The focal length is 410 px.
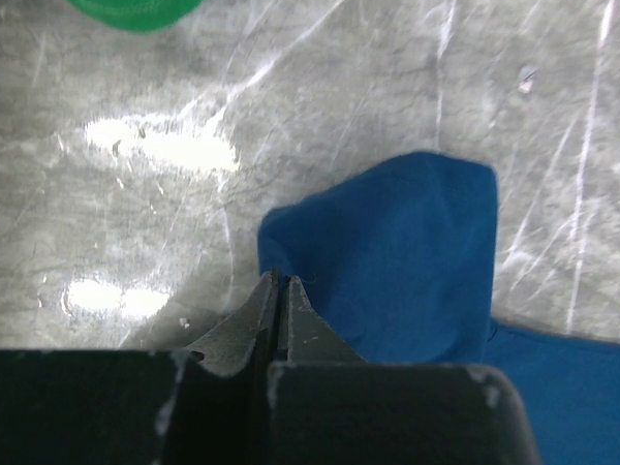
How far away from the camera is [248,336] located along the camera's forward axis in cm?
8.8

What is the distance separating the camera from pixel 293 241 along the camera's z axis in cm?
23.4

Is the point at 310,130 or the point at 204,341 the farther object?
the point at 310,130

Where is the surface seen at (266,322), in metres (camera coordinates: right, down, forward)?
(-0.011, 0.022, 0.097)

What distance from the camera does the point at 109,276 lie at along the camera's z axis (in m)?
0.235

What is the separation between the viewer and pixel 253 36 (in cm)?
22.1

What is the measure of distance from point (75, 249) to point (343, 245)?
0.155 m

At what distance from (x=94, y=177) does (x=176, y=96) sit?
0.213ft

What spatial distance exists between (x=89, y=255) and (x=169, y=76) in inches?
4.42

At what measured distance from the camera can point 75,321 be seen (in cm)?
23.8

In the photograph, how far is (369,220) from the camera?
9.18 inches

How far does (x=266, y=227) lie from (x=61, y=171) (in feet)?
0.389

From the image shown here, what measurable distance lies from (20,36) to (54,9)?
0.023 m

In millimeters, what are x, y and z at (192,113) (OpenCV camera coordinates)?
(-66, -67, 225)

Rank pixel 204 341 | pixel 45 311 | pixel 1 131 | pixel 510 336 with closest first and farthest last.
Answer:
pixel 204 341, pixel 1 131, pixel 45 311, pixel 510 336

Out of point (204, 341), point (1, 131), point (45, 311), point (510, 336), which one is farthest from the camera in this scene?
point (510, 336)

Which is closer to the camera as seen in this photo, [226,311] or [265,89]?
[265,89]

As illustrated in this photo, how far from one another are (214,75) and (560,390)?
31.0cm

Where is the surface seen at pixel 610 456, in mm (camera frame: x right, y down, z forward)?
(223, 166, 302)

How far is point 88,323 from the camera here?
239mm

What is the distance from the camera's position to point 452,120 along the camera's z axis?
0.800 feet

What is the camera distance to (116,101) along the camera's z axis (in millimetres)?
218
